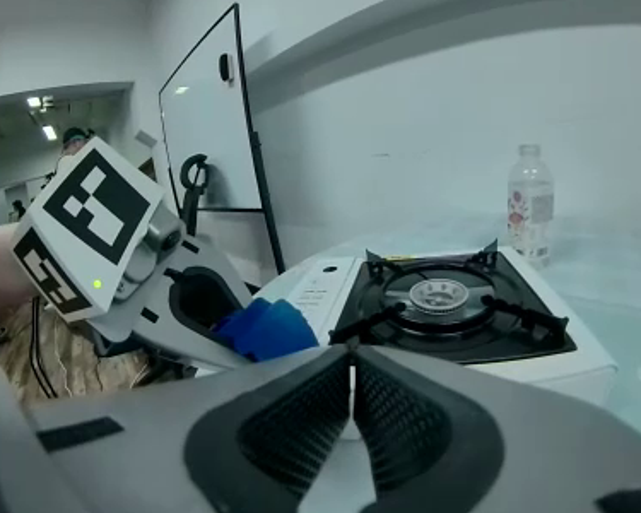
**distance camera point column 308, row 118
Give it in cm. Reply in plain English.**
Estimated at 109.3 cm.

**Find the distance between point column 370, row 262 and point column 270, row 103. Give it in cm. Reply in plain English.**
They're about 120.7 cm apart.

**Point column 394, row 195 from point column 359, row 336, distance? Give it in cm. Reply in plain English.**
About 83.0 cm, straight-line.

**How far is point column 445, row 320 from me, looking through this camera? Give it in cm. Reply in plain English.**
The depth is 22.7 cm.

